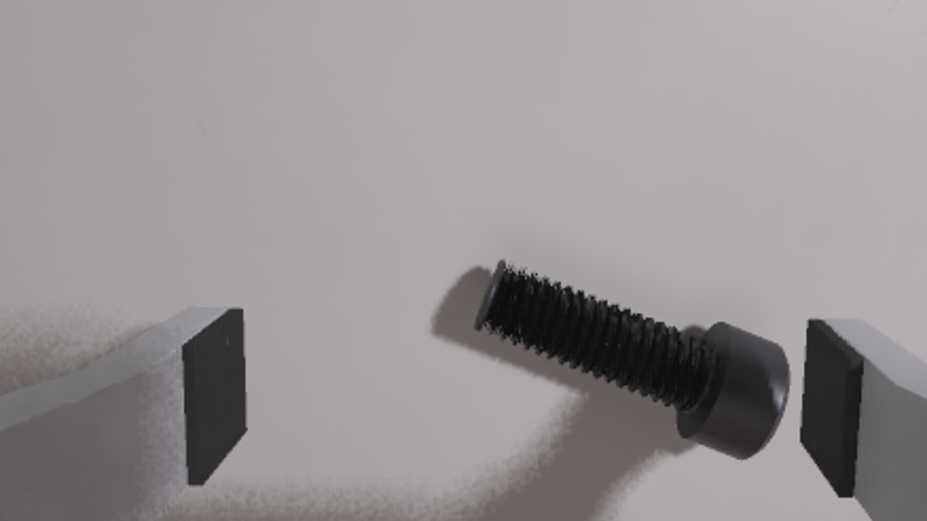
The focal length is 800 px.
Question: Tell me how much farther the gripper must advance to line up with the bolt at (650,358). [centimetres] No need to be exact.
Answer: About 2 centimetres

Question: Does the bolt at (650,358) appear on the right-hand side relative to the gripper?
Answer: Yep

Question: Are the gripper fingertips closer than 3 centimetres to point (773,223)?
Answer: Nope

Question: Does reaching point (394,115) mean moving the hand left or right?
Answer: Left

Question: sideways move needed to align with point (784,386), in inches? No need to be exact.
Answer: Right 2 inches

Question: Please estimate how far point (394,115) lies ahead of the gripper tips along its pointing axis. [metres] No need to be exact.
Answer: About 0.04 metres

